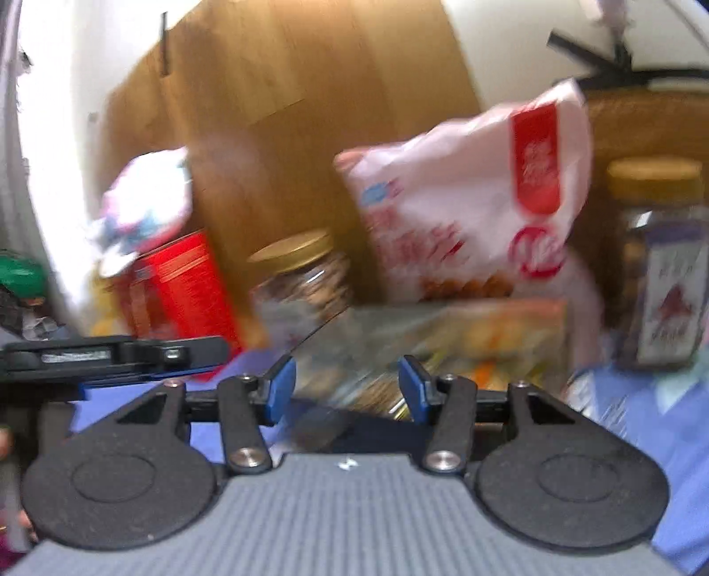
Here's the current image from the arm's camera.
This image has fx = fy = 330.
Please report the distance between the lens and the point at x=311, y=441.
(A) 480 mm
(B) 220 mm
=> B
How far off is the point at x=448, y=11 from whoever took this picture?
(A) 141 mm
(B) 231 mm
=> B
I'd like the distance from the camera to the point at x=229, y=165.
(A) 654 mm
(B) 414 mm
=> B
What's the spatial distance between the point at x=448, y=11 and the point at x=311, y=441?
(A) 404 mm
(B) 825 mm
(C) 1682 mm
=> A
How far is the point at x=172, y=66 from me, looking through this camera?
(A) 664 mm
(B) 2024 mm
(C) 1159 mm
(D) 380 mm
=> D
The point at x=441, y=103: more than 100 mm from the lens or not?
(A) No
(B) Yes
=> B
